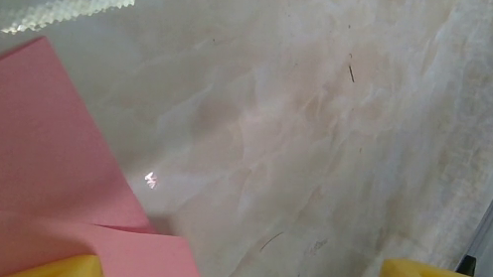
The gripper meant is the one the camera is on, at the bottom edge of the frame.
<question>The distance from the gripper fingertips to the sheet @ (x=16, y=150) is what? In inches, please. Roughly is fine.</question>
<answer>2 inches.</answer>
